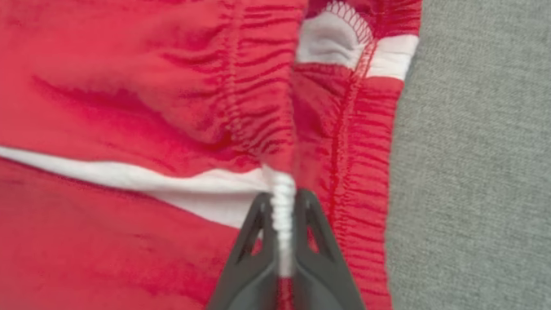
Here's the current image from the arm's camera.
From where the picture was taken, the point at column 339, row 71 is about 142 mm away.
The camera is separated from the point at column 121, row 125 by 129 mm.
distance from the point at column 501, row 118 to the point at column 354, row 54 is roughly 59 mm
The point at column 354, row 54 has a depth from the camera of 145 mm.
The z-distance from the camera to the point at column 401, row 148 is 148 mm.
The depth of the point at column 96, row 226 is 132 mm.
